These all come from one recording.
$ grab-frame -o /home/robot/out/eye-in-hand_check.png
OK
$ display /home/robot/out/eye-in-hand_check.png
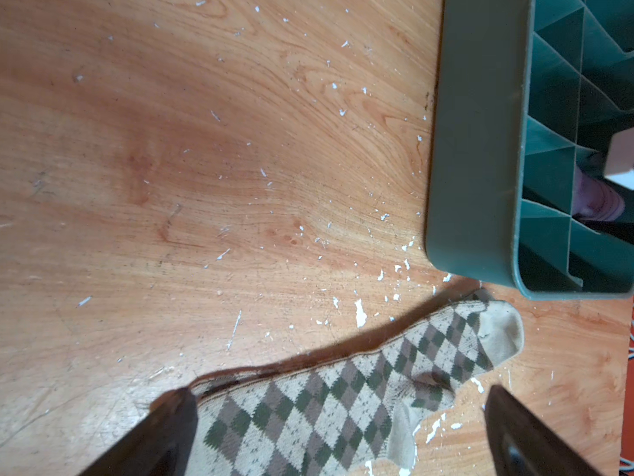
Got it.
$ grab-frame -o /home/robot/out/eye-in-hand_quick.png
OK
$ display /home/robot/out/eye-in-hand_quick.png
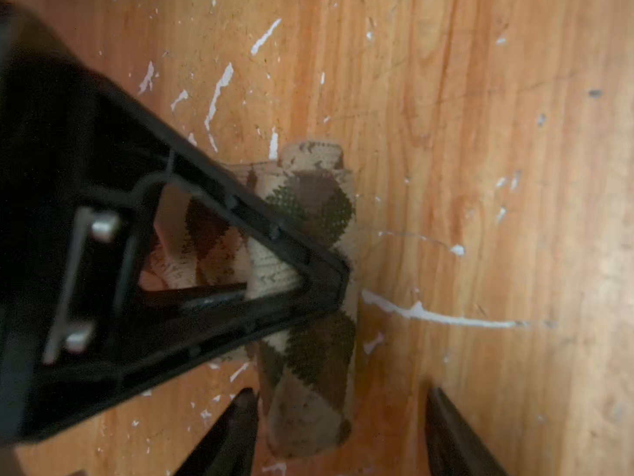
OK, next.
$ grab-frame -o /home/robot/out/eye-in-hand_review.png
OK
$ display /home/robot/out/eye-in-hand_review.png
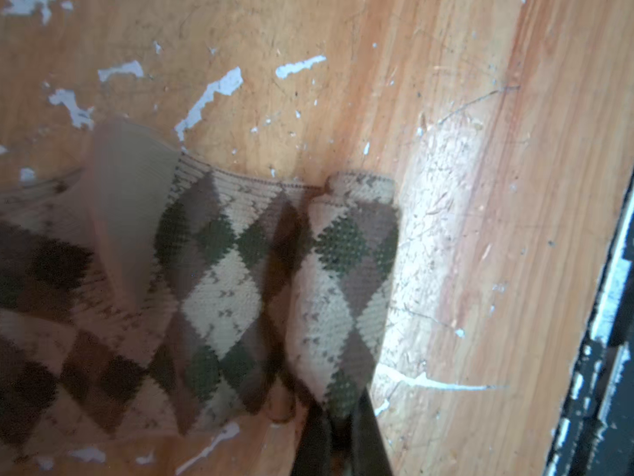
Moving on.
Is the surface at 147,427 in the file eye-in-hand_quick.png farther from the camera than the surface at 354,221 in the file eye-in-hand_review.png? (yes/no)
Yes
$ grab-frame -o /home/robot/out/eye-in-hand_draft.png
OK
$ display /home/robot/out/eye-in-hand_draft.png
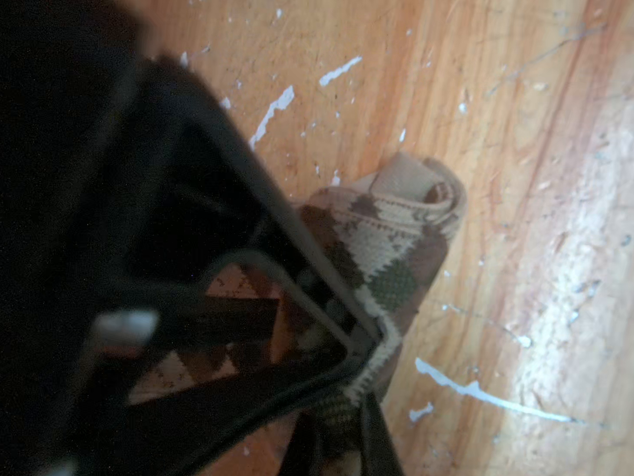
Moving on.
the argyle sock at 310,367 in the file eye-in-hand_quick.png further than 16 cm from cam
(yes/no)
No
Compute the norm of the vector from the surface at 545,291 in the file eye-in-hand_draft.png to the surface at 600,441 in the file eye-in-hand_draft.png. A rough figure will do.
5 cm
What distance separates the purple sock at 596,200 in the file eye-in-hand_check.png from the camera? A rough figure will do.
27 cm
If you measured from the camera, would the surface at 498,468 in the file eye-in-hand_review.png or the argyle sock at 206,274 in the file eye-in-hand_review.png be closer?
The argyle sock at 206,274 in the file eye-in-hand_review.png
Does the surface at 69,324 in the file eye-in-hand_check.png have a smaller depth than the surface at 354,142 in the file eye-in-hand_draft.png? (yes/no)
No
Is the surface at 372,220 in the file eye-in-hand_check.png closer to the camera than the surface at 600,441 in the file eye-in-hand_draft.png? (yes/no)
No
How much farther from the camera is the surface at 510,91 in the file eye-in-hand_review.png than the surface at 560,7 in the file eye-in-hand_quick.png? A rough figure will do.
4 cm
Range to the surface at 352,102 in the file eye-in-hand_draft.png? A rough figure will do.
12 cm
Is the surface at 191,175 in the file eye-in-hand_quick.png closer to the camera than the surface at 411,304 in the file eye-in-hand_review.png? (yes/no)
Yes
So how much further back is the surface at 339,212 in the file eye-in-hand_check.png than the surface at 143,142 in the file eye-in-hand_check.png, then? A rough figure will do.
5 cm
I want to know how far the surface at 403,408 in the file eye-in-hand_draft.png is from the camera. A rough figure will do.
11 cm
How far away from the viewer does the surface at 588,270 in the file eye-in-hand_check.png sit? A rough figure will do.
29 cm
